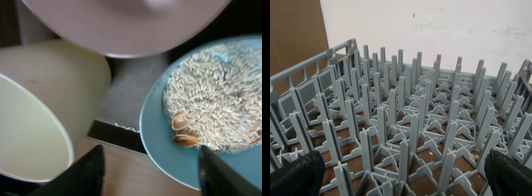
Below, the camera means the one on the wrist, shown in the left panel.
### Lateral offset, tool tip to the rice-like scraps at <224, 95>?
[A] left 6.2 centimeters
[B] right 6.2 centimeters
B

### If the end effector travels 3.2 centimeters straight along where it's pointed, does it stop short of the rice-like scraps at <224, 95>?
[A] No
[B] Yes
B

